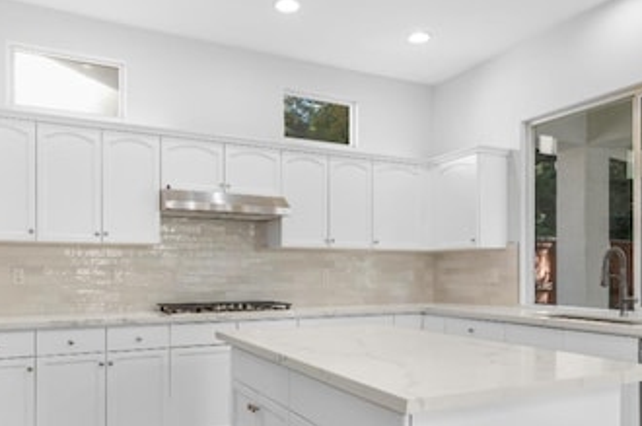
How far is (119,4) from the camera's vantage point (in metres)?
4.03

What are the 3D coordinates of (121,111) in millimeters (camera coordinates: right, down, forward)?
(-1472, -724, 4270)

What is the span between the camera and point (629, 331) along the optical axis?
2875 mm

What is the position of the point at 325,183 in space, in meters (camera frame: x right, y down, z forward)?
(0.04, -0.22, 4.66)

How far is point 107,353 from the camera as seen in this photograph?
340 cm

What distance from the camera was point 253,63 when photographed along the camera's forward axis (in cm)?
482

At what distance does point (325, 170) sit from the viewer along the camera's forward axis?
4.68 m

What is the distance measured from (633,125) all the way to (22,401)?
166 inches

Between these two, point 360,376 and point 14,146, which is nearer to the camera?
point 360,376

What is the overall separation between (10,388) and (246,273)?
1902 mm

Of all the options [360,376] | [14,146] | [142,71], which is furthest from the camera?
[142,71]

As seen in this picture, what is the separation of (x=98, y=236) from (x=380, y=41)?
2.63 meters

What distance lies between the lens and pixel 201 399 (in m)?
3.62

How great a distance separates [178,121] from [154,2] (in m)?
0.84

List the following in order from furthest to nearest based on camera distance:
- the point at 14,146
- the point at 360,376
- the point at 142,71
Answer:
the point at 142,71 > the point at 14,146 > the point at 360,376

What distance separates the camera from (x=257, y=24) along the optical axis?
435 centimetres

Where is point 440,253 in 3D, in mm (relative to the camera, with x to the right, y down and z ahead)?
(1155, 413, 5461)

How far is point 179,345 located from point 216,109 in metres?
1.95

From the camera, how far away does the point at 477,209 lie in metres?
4.60

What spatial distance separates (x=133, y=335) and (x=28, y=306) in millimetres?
835

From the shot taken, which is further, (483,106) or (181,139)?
(483,106)

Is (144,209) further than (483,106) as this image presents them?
No

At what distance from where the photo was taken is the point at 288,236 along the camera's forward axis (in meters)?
4.43
